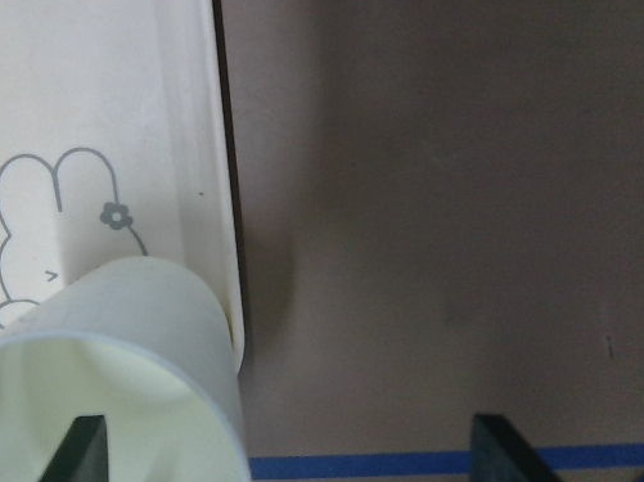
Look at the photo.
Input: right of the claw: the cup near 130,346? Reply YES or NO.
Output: NO.
